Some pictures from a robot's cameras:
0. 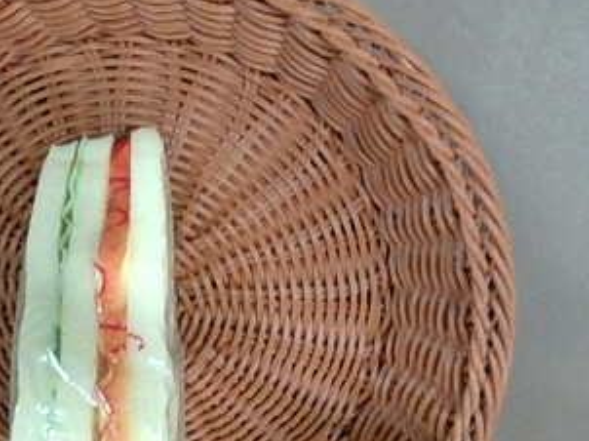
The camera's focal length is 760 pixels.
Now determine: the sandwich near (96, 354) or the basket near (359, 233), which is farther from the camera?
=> the basket
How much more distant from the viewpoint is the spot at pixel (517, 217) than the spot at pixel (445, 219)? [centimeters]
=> 5.2 cm
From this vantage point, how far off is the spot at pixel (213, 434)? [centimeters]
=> 33.4 cm
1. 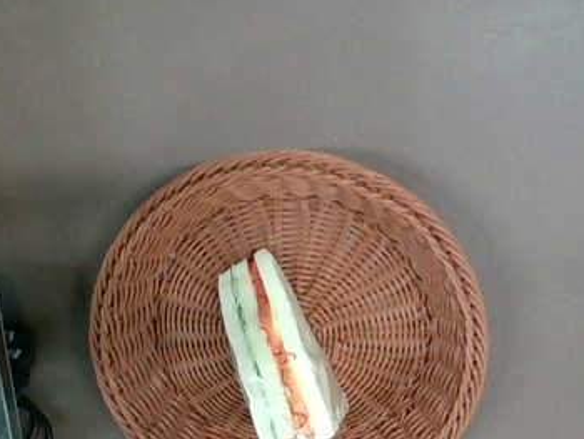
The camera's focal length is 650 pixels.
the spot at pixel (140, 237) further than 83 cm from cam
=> nope
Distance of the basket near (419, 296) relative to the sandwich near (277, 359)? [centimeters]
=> 13.1 cm
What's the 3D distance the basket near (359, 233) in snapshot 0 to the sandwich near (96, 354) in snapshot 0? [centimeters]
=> 12.6 cm
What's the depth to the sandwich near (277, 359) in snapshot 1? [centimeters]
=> 43.2 cm
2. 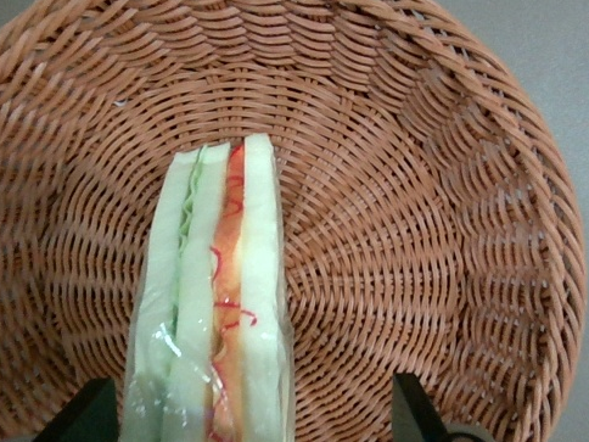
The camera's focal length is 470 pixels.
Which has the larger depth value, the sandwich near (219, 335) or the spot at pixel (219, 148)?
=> the spot at pixel (219, 148)
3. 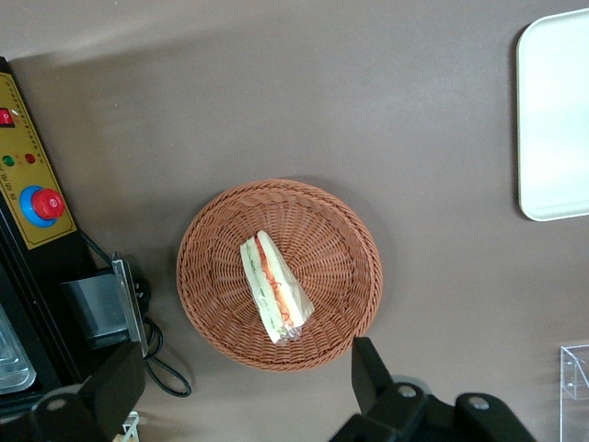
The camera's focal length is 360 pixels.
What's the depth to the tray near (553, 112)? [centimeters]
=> 47.4 cm
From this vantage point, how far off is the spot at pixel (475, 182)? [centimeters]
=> 50.8 cm
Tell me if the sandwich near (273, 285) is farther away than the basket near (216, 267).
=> nope
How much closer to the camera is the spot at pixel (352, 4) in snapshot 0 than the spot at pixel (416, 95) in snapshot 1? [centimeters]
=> 21.8 cm
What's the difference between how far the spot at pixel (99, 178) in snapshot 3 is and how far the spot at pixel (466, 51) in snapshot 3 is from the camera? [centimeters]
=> 7.2 cm
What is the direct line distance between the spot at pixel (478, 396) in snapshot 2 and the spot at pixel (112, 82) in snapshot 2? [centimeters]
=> 22.7 cm
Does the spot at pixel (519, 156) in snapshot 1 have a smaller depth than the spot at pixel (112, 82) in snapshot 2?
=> nope
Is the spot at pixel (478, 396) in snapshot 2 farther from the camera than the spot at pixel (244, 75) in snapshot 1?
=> nope
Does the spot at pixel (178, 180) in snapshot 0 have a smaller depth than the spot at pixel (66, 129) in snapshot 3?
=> yep
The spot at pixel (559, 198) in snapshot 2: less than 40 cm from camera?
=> yep
